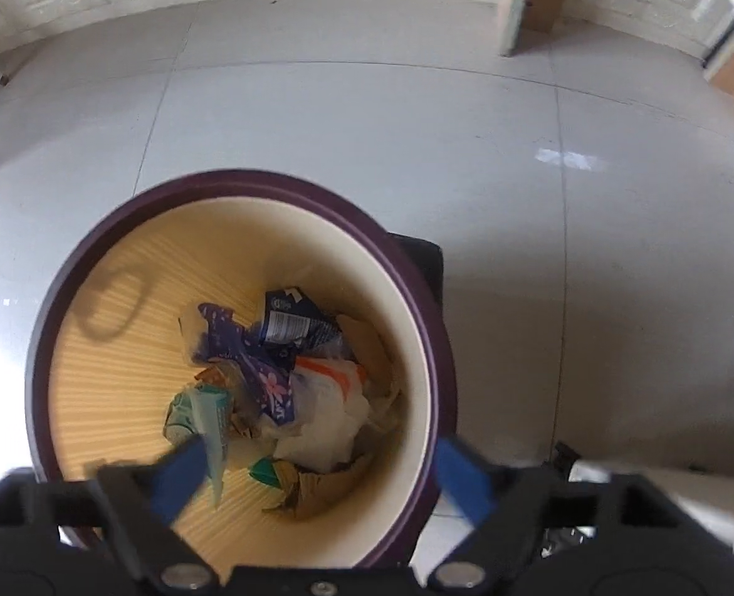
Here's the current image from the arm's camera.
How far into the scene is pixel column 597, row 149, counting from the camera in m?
Roughly 0.756 m

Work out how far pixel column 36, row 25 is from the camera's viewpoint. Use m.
Roughly 0.852 m

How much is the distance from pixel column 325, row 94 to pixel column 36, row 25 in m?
Roughly 0.869 m

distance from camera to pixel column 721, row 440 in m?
Roughly 0.643 m

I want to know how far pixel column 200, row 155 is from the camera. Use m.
Roughly 0.798 m

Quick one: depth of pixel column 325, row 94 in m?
Roughly 0.805 m

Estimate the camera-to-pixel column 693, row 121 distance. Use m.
Roughly 0.759 m

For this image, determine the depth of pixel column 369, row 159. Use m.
Roughly 0.774 m

